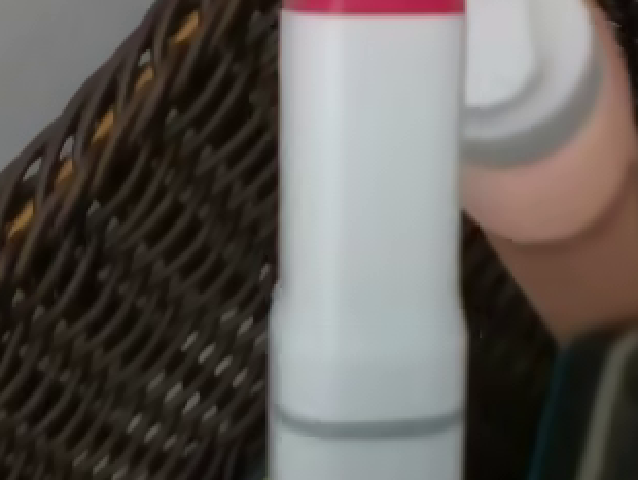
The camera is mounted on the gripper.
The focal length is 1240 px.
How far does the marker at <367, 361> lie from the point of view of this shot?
9.9 centimetres
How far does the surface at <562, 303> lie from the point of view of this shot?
22.2 centimetres
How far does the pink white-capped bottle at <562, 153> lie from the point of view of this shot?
18.5 centimetres
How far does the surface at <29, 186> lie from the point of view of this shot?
23.5 centimetres
